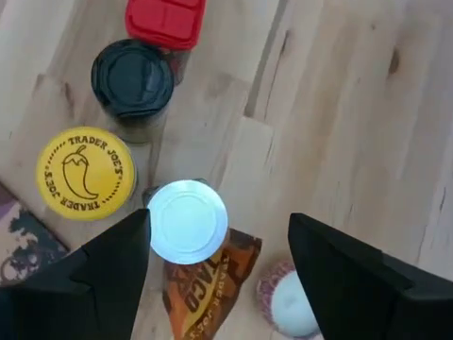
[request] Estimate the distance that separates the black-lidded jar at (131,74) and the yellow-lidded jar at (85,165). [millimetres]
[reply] Around 55 mm
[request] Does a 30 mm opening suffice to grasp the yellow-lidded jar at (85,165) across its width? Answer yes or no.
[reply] No
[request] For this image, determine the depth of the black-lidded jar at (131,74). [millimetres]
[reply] Around 163 mm
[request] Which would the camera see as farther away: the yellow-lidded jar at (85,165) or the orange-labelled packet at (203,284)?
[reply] The orange-labelled packet
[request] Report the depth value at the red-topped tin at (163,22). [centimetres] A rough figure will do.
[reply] Around 19 cm
